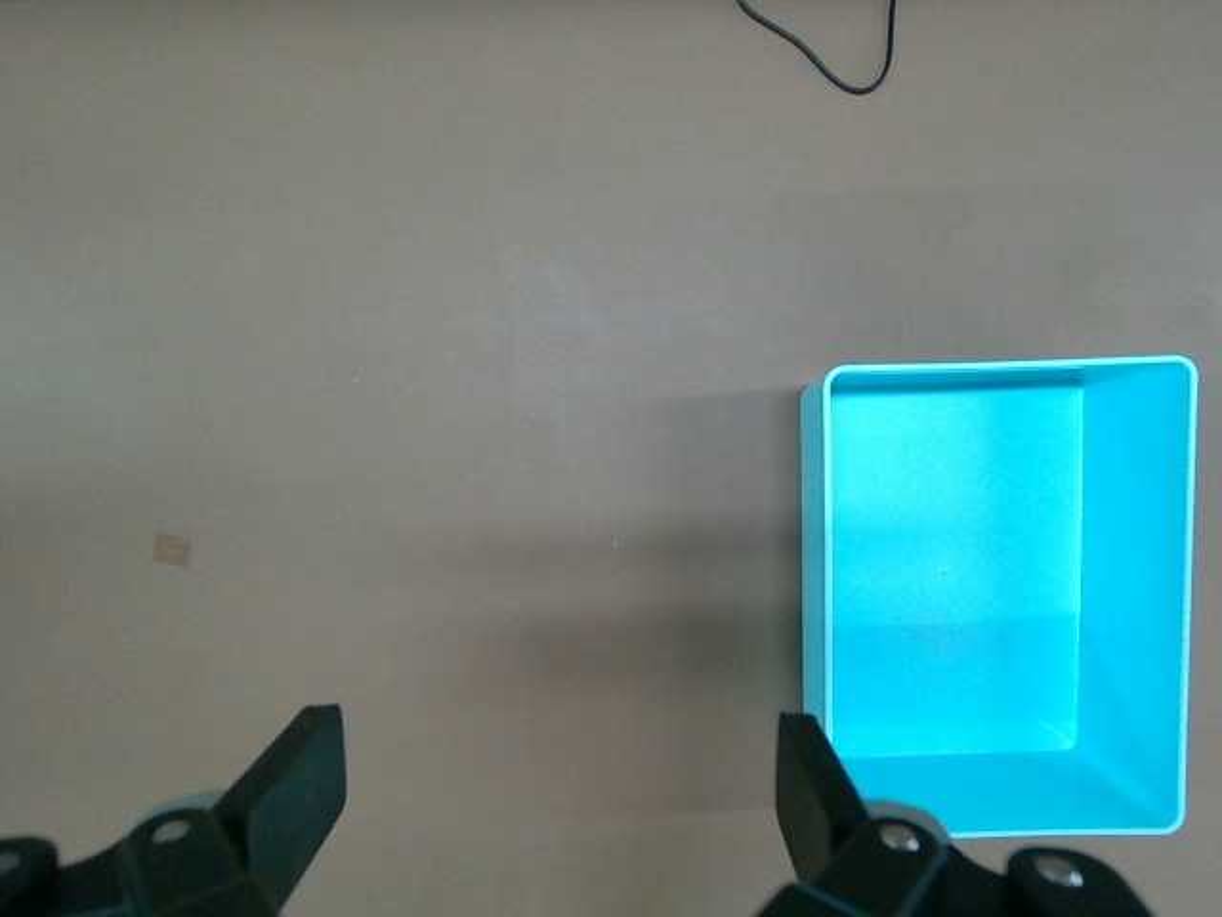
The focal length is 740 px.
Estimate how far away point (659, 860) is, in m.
0.602
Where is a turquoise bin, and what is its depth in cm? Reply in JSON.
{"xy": [999, 507], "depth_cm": 57.7}
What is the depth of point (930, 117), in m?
0.559
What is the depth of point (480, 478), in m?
0.581
